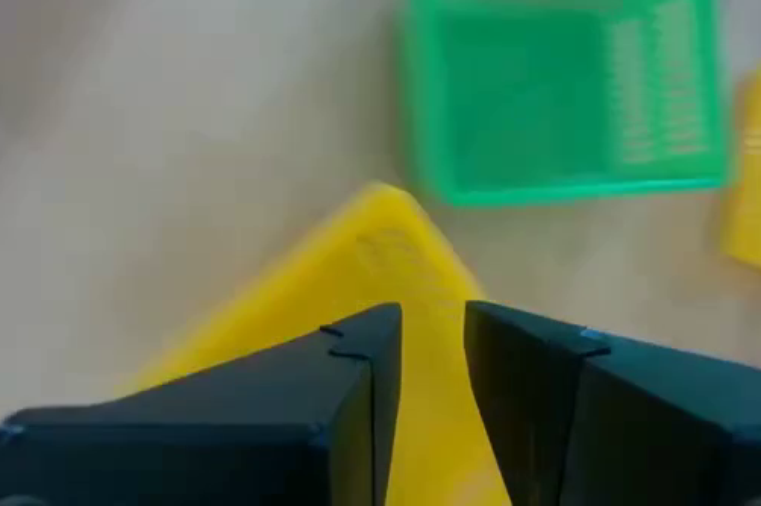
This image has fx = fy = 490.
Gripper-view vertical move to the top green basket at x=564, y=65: up
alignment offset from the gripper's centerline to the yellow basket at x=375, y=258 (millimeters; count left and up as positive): [15, -33]
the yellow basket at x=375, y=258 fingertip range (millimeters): 123
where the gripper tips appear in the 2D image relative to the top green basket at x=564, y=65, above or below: below
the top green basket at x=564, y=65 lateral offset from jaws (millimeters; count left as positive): -94
